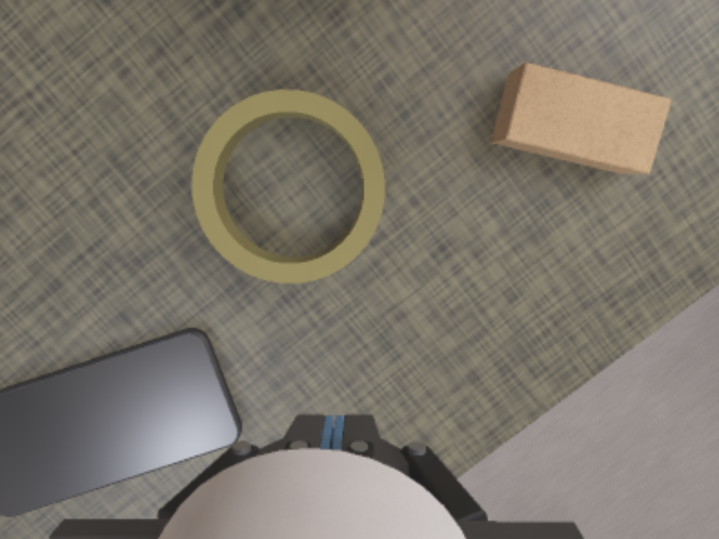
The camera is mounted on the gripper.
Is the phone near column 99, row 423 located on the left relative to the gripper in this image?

yes

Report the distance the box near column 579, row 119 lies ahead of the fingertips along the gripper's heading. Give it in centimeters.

About 11.8 cm, forward only.

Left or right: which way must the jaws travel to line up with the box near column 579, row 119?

Right.

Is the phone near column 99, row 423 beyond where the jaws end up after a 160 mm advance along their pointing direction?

no

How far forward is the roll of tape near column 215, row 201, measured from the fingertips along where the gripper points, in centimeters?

Close to 11.1 cm.

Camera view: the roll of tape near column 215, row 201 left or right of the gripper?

I'm going with left.

